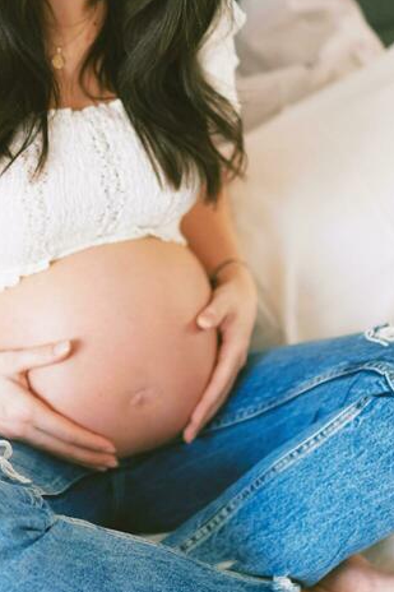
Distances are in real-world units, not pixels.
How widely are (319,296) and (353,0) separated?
0.59 m

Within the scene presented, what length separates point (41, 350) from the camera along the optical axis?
1277 mm

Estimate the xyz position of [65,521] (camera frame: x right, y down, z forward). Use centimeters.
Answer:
(-11, 19, 114)

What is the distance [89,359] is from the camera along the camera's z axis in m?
1.31

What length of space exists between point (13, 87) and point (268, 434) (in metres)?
0.44

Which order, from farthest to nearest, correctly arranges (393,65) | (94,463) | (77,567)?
(393,65), (94,463), (77,567)

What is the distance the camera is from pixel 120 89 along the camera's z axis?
1.38 metres

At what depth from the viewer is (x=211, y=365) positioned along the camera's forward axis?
1418mm

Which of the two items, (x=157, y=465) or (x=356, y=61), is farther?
(x=356, y=61)

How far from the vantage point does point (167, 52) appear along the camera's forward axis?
139 centimetres

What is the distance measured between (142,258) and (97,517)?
264 millimetres

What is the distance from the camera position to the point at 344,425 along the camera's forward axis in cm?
128

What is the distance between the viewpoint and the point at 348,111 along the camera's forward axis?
177cm

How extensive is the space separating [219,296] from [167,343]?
0.12 m

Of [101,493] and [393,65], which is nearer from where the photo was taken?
[101,493]

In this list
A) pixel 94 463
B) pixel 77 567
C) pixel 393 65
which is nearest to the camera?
pixel 77 567

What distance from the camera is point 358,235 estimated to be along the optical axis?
66.4 inches

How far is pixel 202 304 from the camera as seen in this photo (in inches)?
56.2

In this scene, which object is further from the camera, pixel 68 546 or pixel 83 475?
pixel 83 475

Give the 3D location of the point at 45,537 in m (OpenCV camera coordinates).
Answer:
(-0.12, 0.20, 1.10)

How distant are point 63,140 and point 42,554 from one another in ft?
1.40

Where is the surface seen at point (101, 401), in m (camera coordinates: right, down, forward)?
(-0.09, 0.10, 1.31)

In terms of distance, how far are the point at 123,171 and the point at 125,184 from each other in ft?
0.04
